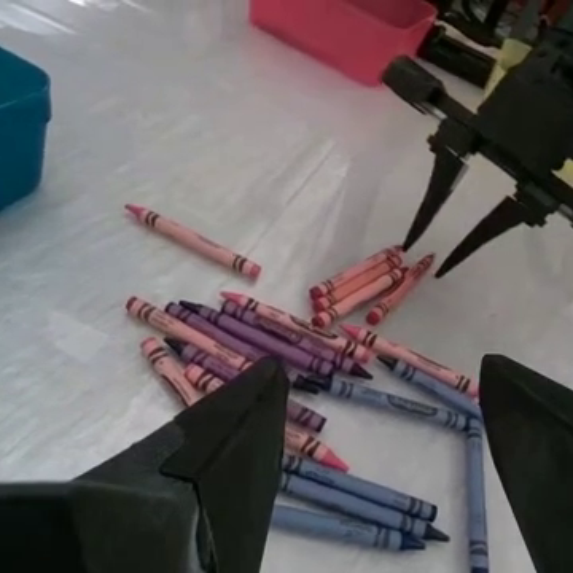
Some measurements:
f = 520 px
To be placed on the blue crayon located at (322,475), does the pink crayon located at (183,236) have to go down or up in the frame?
Down.
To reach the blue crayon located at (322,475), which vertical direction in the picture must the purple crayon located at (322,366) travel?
Down.
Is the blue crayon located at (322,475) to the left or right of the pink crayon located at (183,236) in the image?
Right.
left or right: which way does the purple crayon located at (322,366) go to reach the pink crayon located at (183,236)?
Left.
